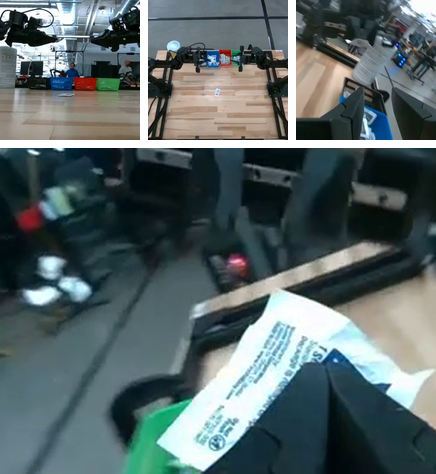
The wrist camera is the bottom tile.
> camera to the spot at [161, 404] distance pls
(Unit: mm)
Depth: 561 millimetres.
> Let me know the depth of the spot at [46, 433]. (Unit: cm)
The depth is 271.3 centimetres.
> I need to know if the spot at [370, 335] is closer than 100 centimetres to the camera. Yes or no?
yes
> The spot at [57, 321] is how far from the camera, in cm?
Looks like 439.3 centimetres.
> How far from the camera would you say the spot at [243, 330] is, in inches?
Around 26.0 inches.
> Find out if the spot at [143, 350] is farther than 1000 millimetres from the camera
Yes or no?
yes
